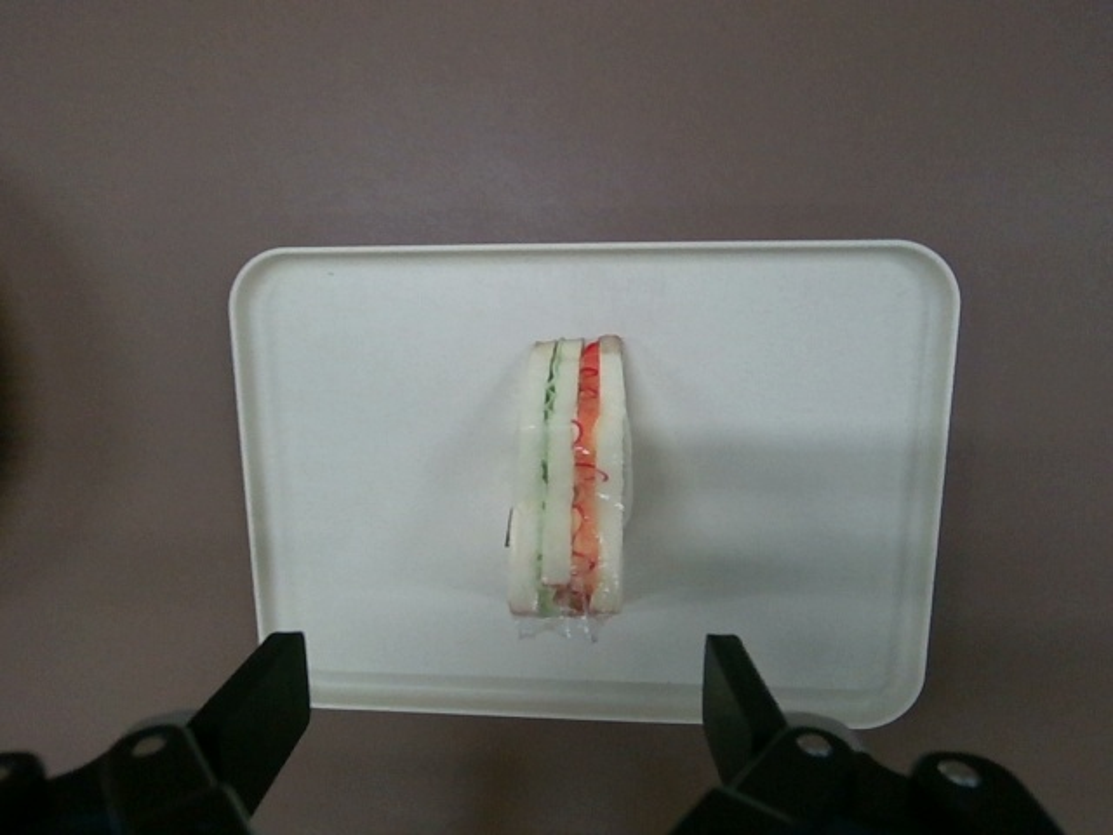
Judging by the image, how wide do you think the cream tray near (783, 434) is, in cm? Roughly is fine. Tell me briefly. The cream tray near (783, 434) has a width of 27 cm.
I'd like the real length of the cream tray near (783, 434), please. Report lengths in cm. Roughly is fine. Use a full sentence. The span of the cream tray near (783, 434) along its longest direction is 38 cm.
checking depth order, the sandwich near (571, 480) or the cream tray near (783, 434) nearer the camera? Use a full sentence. Of the sandwich near (571, 480) and the cream tray near (783, 434), nearest the camera position is the sandwich.
